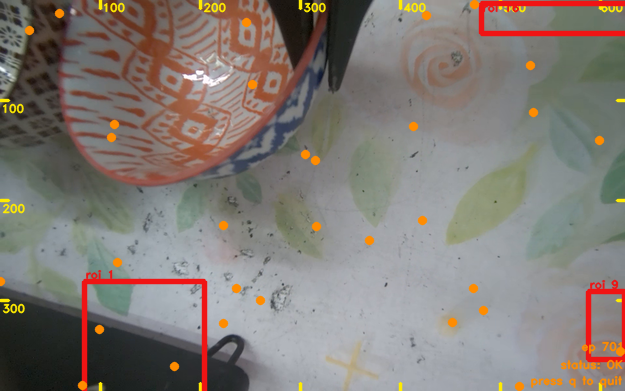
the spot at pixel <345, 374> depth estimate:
5 in
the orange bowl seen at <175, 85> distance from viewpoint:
4 in
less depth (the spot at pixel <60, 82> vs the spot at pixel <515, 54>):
The spot at pixel <60, 82>
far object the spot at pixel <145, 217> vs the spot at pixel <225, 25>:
The spot at pixel <145, 217>
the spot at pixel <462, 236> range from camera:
5 in
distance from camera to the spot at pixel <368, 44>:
5 in
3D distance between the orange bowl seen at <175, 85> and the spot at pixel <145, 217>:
3 in
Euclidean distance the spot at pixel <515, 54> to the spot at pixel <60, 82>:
9 in
